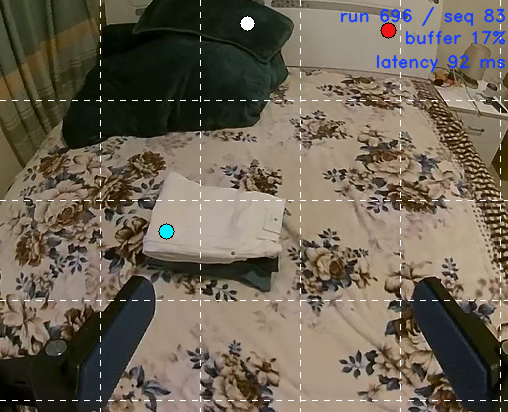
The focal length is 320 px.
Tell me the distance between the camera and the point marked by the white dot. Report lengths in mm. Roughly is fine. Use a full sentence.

The point marked by the white dot lies at roughly 1161 mm from the camera.

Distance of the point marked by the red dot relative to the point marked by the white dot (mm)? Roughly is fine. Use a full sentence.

The real-world distance between the point marked by the white dot and the point marked by the red dot is approximately 702 mm.

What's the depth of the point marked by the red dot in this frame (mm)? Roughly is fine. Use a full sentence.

From the viewpoint of this photo, the point marked by the red dot is 1291 mm away.

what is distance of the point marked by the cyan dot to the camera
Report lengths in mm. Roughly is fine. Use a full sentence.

The estimated depth of the point marked by the cyan dot from the camera is 666 mm.

